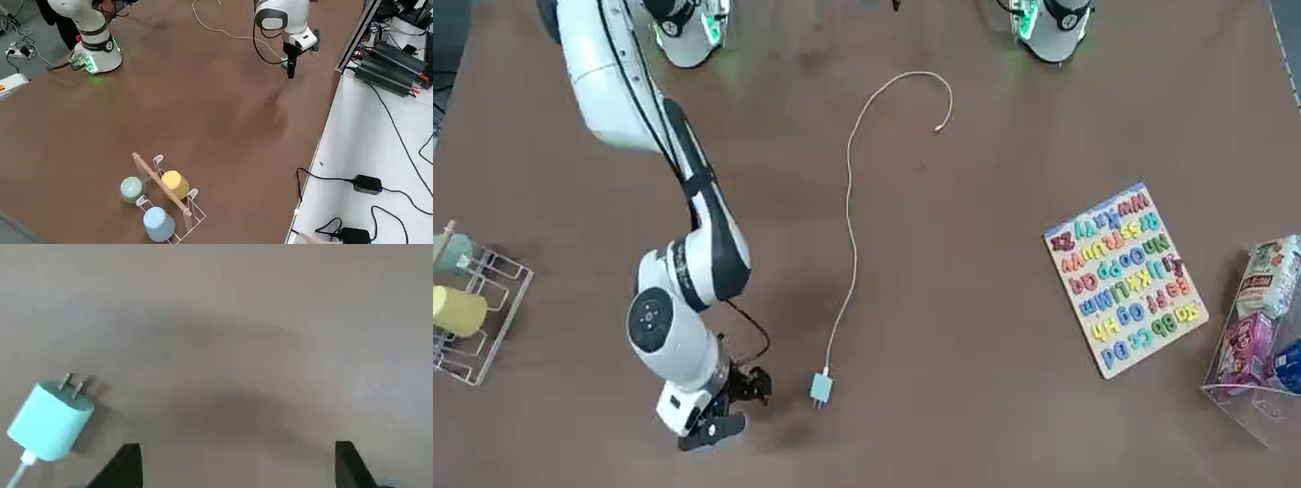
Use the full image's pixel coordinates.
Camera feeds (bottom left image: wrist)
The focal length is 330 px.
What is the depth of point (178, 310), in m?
0.261
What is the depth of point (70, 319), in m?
0.268
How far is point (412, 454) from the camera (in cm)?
23.7
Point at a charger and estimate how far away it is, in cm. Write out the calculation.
Position in the image: (50, 419)
Edges: (11, 424), (62, 456)
Size in the image = √((62 − 11)² + (456 − 424)²) = 60 px
True size ≈ 4.3 cm
Depth = focal length × true size / size in the image = 330 × 4.3 / 60 = 23.6 cm
